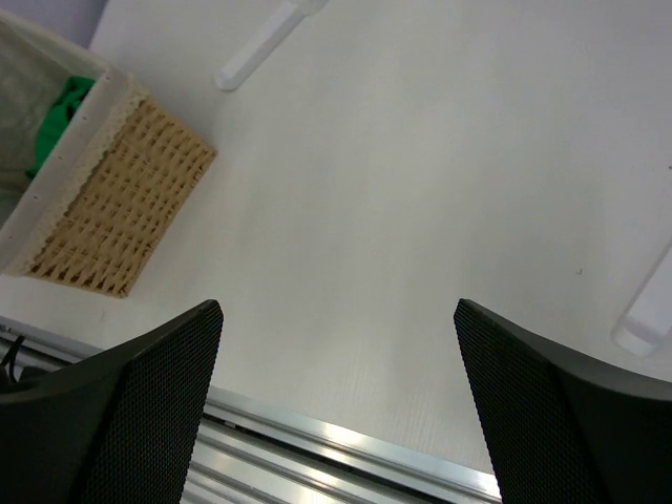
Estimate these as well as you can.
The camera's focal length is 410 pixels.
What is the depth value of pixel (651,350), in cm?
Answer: about 31.1 centimetres
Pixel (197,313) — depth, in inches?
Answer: about 5.1 inches
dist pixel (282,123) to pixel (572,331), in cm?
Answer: about 41.2 centimetres
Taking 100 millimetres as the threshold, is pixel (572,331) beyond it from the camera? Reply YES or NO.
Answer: YES
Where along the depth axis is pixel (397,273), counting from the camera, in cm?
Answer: about 42.6 centimetres
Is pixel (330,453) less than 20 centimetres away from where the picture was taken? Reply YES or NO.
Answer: NO
